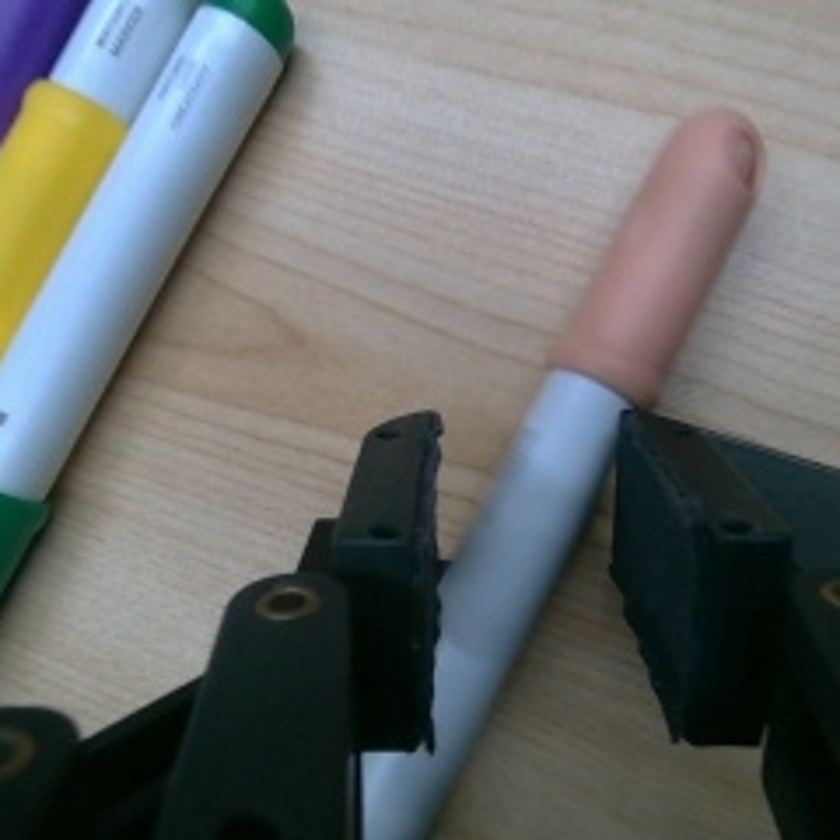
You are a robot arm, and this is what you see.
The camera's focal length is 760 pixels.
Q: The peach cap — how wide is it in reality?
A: It's about 0.016 meters across.
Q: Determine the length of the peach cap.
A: About 0.047 meters.
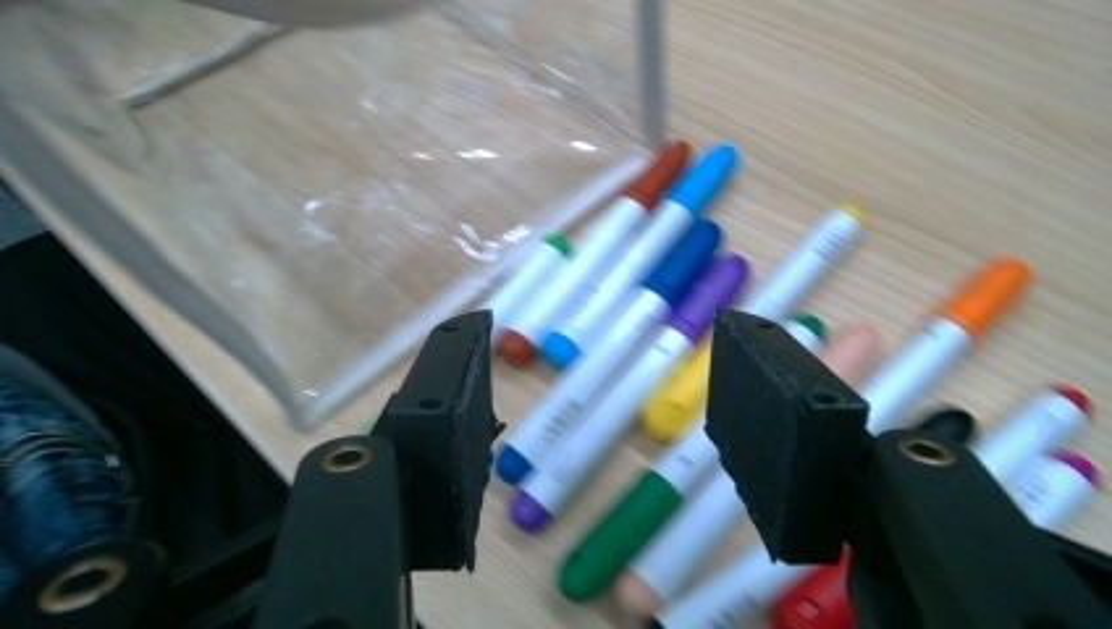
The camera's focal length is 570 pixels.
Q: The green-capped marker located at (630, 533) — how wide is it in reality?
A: It's about 0.014 meters across.
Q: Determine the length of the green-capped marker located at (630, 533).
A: About 0.047 meters.
